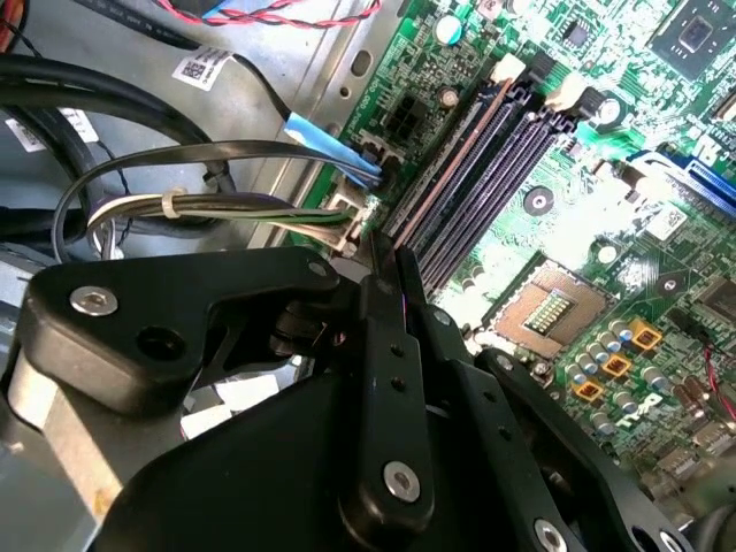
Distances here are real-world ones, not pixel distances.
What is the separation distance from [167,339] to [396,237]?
11.4cm

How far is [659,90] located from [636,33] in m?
0.02

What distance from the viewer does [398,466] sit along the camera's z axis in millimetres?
65

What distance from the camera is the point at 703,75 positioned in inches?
6.24

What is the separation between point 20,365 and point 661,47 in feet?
0.65

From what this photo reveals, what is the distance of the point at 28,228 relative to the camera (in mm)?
165

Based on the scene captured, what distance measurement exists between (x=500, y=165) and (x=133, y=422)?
146mm

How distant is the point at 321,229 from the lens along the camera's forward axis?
149mm

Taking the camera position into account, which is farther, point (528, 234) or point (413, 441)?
point (528, 234)

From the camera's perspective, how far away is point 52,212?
175 millimetres

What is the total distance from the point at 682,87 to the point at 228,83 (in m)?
0.17

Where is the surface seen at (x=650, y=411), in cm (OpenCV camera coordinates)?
(14.9, 7.1, 23.6)

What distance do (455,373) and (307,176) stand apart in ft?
0.38

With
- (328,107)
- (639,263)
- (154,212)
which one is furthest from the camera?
(639,263)

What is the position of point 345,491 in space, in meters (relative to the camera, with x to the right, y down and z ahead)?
(-0.003, 0.030, 0.062)

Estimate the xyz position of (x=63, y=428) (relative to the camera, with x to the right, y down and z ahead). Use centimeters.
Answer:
(-4.4, 2.2, 6.5)

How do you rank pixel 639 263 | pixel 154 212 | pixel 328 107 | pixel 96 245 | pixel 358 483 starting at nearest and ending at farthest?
pixel 358 483
pixel 154 212
pixel 96 245
pixel 328 107
pixel 639 263

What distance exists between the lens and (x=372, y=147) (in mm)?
167

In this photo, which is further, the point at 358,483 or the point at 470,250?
the point at 470,250

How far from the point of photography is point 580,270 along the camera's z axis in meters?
0.20

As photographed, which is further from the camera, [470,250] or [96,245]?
[470,250]

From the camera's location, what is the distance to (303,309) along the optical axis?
106mm

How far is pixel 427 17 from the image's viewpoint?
0.15 meters
